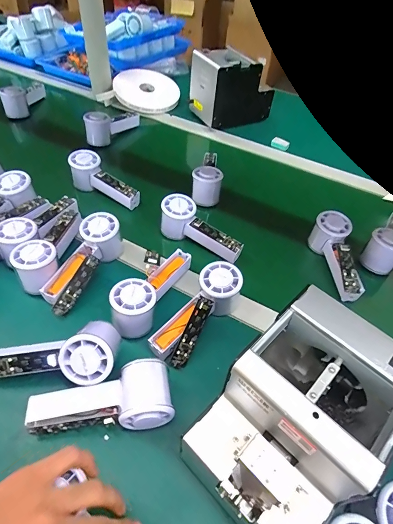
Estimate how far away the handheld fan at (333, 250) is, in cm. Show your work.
Endpoints: (326, 210), (344, 302)
True size ≈ 15.0 cm
Size in the image = √((344 − 326)² + (302 − 210)²) = 94 px
Focal length ≈ 330 px
Depth = focal length × true size / size in the image = 330 × 15.0 / 94 = 52.7 cm
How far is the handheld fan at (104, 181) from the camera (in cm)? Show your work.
Endpoints: (69, 154), (132, 211)
True size ≈ 15.9 cm
Size in the image = √((132 − 69)² + (211 − 154)²) = 85 px
Depth = focal length × true size / size in the image = 330 × 15.9 / 85 = 61.7 cm
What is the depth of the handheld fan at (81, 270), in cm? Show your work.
Endpoints: (117, 219), (45, 300)
True size ≈ 16.0 cm
Size in the image = √((117 − 45)² + (300 − 219)²) = 108 px
Depth = focal length × true size / size in the image = 330 × 16.0 / 108 = 48.9 cm
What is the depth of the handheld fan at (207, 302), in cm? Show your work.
Endpoints: (234, 265), (161, 359)
True size ≈ 15.6 cm
Size in the image = √((234 − 161)² + (359 − 265)²) = 119 px
Depth = focal length × true size / size in the image = 330 × 15.6 / 119 = 43.3 cm
